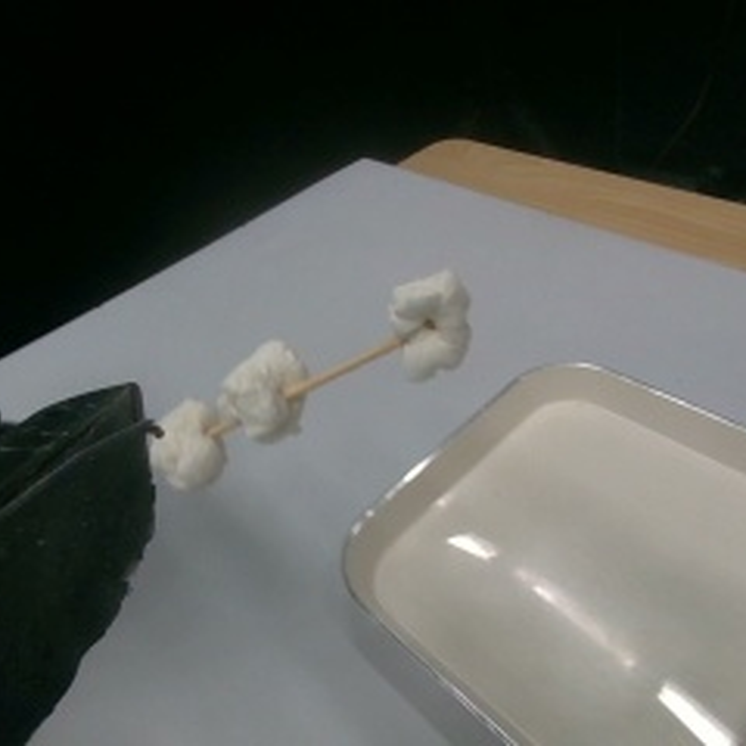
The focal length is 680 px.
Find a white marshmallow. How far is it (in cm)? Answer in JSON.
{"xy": [253, 399], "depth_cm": 15.8}
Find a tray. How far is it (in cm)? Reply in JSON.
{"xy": [576, 567], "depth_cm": 25.2}
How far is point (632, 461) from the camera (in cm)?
28.4
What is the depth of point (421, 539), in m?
0.275
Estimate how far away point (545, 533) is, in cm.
26.7
